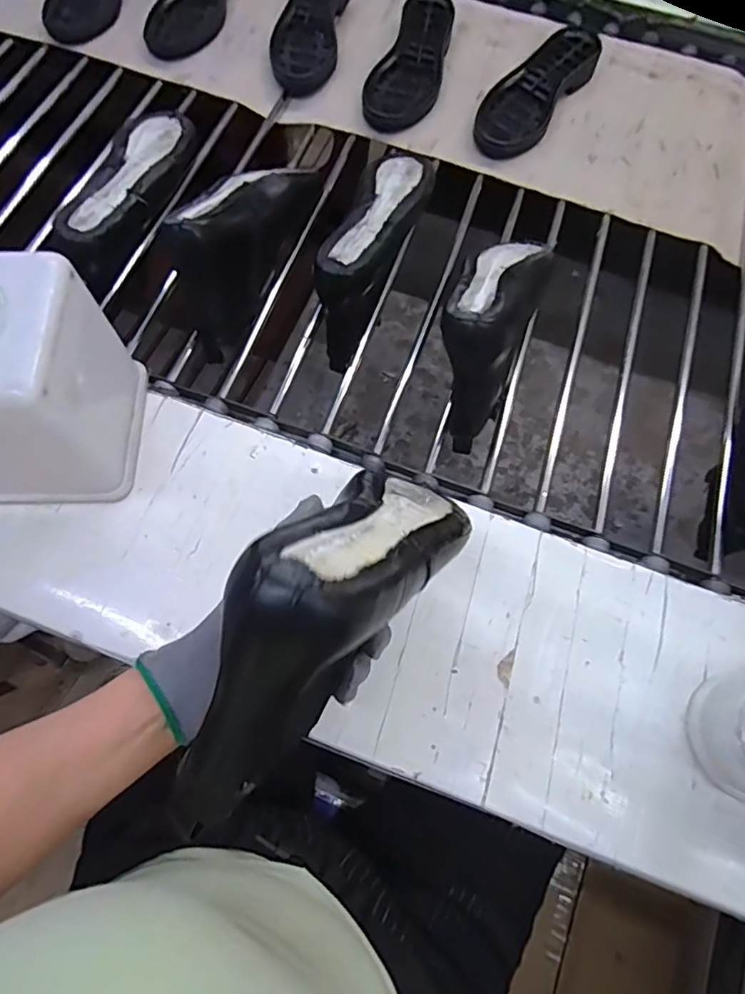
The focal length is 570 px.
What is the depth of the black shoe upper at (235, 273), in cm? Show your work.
Edge pixels: (311, 169), (208, 362)
Real span ≈ 23.6 cm
Apparent span = sqrt((311 - 208)^2 + (362 - 169)^2) = 219 px
Distance from the camera = focal length * real span / apparent span = 570 * 23.6 / 219 = 61.4 cm
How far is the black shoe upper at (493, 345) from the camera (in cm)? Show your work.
Edge pixels: (541, 244), (453, 452)
Real span ≈ 23.1 cm
Apparent span = sqrt((541 - 453)^2 + (452 - 244)^2) = 226 px
Distance from the camera = focal length * real span / apparent span = 570 * 23.1 / 226 = 58.3 cm
